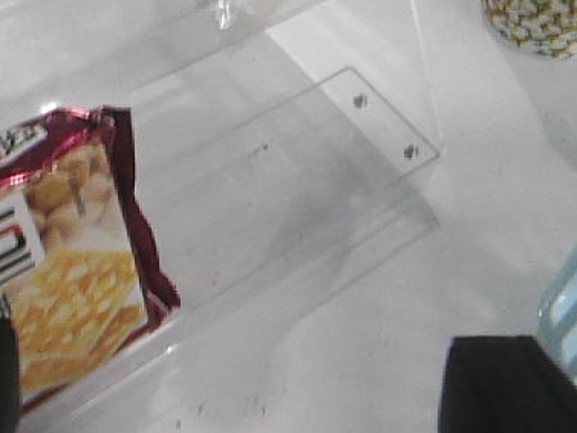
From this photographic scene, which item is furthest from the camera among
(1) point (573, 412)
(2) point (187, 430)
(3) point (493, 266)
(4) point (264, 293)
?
(3) point (493, 266)

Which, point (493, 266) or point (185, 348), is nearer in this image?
point (185, 348)

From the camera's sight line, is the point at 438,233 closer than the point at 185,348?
No

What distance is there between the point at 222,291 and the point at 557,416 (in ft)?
1.014

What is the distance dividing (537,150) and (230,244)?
0.672 ft

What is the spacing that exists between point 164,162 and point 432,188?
0.158 m

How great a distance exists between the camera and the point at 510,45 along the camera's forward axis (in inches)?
20.58

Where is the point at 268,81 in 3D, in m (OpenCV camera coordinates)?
(-0.013, -0.086, 0.478)

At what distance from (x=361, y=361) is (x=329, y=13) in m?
0.254

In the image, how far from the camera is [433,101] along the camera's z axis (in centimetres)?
48.7

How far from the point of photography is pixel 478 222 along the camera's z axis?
44.0cm

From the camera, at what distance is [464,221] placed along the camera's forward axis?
0.439 metres

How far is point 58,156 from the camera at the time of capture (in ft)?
0.885

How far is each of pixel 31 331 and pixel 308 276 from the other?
156mm

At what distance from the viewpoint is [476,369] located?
10.1 cm

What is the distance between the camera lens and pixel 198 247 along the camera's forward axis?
40.5 centimetres

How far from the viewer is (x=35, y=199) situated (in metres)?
0.267

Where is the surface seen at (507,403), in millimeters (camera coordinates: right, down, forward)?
(26, 23, 94)

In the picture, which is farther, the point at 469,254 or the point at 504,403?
the point at 469,254

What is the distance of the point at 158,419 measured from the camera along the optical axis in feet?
1.155

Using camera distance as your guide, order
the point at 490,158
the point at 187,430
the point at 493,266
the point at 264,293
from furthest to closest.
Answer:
1. the point at 490,158
2. the point at 493,266
3. the point at 264,293
4. the point at 187,430

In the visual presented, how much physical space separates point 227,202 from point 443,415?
12.66 inches

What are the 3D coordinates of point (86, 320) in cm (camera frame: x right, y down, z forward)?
(-8.7, 4.5, 32.1)
